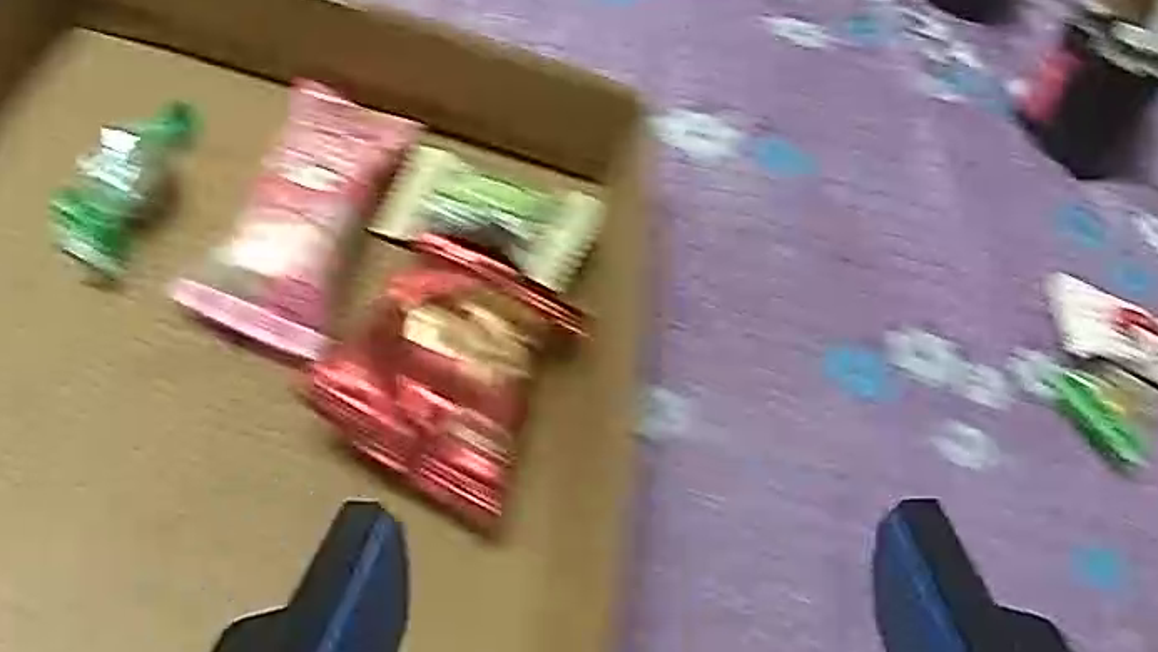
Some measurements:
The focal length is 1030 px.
If this were one lens of a stereo pair, which would show the smaller disparity between left and right images: the red foil packet located at <448, 388> or the white-and-red sachet located at <1128, 316>? The white-and-red sachet
If the white-and-red sachet located at <1128, 316> were moved to the other side of the green-and-white packet located at <490, 213>, which way would it travel in the picture, right or left? Left
In a horizontally flipped copy of this photo, which side would the red foil packet located at <448, 388> be on compared with the green twist-wrapped candy located at <117, 199>, left or right? Left
A helper must lay a rope straight from the camera to one object. Which requires the shortest rope, the white-and-red sachet located at <1128, 316> or the green twist-wrapped candy located at <117, 199>? The green twist-wrapped candy
If the pink packet located at <309, 229> tows the white-and-red sachet located at <1128, 316> behind it, which way is the pair heading in the image, left or right? Left
To tow the pink packet located at <309, 229> further from the centre of the photo, which side of it should the rope be tied to, right or left? Left
